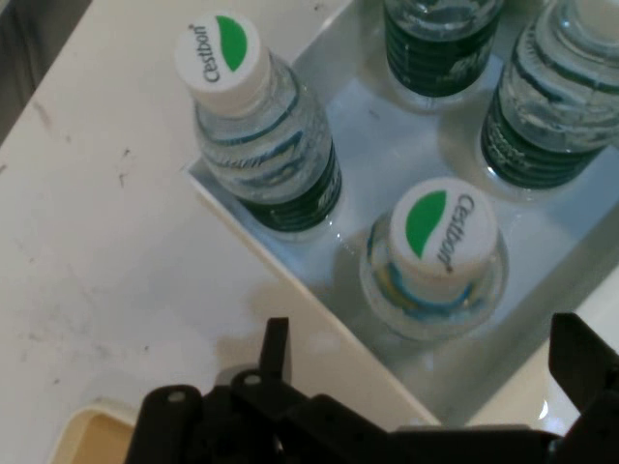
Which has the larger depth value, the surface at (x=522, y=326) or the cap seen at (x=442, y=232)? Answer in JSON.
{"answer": "surface at (x=522, y=326)"}
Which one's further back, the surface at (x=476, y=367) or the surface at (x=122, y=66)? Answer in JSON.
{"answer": "surface at (x=122, y=66)"}
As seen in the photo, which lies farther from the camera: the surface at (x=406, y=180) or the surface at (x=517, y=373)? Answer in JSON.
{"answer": "surface at (x=406, y=180)"}
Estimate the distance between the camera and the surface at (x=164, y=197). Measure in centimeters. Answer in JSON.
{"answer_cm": 40.5}
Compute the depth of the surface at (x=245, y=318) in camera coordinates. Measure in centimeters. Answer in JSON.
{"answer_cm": 37.7}
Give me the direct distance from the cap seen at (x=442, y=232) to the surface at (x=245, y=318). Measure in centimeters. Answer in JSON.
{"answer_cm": 22.0}
